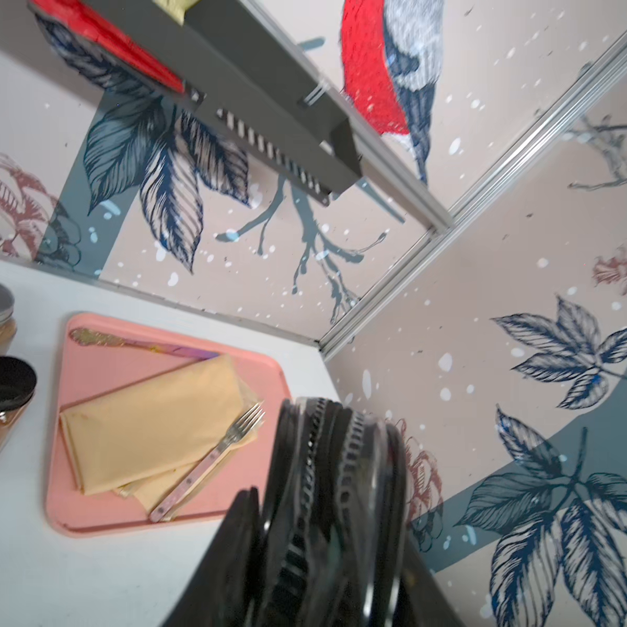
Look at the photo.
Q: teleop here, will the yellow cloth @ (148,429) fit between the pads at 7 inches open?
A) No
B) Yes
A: B
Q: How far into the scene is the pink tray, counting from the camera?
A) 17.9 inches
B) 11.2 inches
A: A
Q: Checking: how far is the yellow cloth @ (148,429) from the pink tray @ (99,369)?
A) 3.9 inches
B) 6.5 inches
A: A
